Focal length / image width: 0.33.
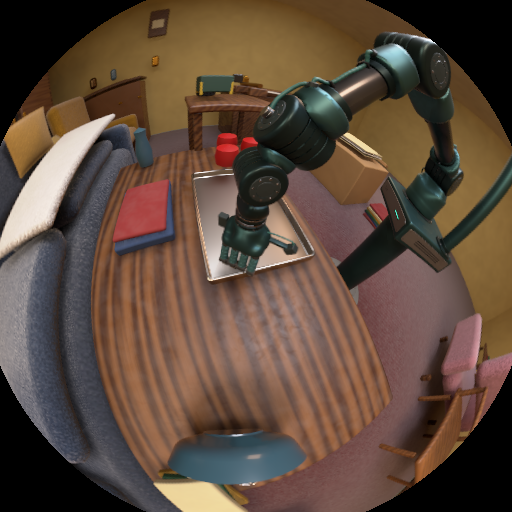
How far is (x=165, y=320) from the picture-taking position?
0.372 metres

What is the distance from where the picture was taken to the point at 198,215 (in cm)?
55.4

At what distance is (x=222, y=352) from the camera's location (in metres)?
0.358

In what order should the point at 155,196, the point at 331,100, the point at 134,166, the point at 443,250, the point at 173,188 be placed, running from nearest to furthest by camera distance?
the point at 331,100 < the point at 443,250 < the point at 155,196 < the point at 173,188 < the point at 134,166

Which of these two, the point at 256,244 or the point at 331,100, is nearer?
the point at 331,100

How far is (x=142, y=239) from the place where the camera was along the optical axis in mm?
437

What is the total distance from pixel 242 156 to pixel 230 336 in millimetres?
387

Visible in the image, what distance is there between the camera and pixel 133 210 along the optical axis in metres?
0.465

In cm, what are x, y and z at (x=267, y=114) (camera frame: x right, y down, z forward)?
(1.3, -16.4, 14.6)

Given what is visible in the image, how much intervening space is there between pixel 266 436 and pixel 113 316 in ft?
1.572

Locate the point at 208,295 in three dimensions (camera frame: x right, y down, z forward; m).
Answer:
(-0.127, 0.106, 0.429)

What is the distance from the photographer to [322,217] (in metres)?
1.462

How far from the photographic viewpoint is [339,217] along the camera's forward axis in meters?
1.517

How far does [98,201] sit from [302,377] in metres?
1.015

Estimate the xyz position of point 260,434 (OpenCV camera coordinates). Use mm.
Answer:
(8, 312, 173)

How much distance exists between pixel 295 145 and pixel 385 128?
5523 millimetres

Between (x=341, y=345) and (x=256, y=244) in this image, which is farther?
(x=341, y=345)

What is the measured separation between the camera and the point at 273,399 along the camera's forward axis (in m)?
0.308

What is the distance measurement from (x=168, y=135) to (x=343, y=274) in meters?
3.291

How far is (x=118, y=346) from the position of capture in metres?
0.300

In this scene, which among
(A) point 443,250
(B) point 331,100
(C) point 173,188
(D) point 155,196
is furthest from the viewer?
(C) point 173,188

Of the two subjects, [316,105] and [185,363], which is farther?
[185,363]

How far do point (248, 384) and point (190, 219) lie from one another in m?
0.540
